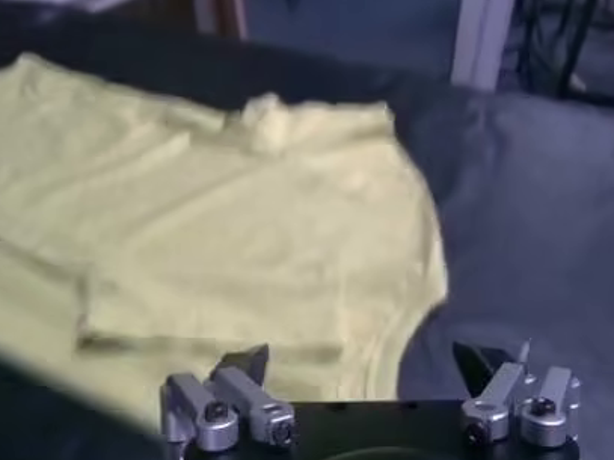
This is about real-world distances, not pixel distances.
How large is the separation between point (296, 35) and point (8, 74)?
2.504m

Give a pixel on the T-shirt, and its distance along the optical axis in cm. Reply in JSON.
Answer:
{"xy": [157, 222], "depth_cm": 42.1}

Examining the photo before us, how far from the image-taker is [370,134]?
51.6cm

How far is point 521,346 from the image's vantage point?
324 millimetres

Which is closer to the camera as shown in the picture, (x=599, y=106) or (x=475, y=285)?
(x=475, y=285)

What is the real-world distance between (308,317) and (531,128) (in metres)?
0.355

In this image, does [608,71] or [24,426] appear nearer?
[24,426]

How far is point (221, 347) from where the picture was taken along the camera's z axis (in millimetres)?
328

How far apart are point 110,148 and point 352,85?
29.0 centimetres

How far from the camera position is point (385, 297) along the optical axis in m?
0.355

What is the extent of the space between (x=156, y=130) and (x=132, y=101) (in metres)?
0.073

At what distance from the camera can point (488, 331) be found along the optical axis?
33.4 cm

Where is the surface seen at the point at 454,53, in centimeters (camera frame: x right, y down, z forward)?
(36.6, -43.5, 120.4)

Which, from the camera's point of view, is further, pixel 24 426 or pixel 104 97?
pixel 104 97

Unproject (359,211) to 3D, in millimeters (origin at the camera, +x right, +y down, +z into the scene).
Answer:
(46, -16, 429)

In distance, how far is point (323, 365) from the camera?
0.313 metres

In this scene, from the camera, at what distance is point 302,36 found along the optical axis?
9.534 ft

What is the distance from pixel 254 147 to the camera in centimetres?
50.2
